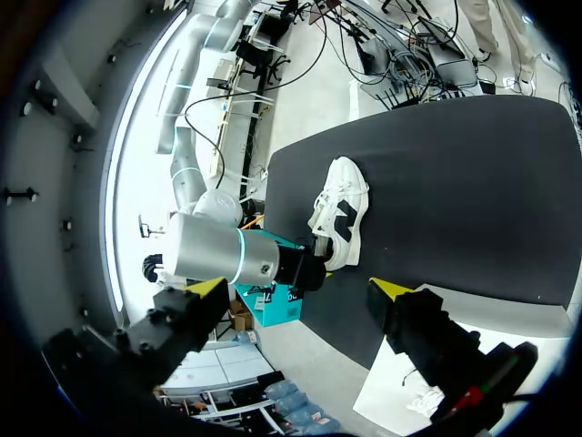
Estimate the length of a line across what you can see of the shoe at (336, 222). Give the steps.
True size ≈ 27.5 cm
Edges: (328, 270), (347, 158)
Size in the image = √((347 - 328)² + (270 - 158)²) = 114 px
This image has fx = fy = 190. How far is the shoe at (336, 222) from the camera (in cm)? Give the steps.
Depth = focal length × true size / size in the image = 190 × 27.5 / 114 = 45.8 cm
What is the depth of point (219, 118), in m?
2.888
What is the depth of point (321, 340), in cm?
160.8
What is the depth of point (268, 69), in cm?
289.5
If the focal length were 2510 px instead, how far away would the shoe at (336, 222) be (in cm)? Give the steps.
Depth = focal length × true size / size in the image = 2510 × 27.5 / 114 = 605.5 cm
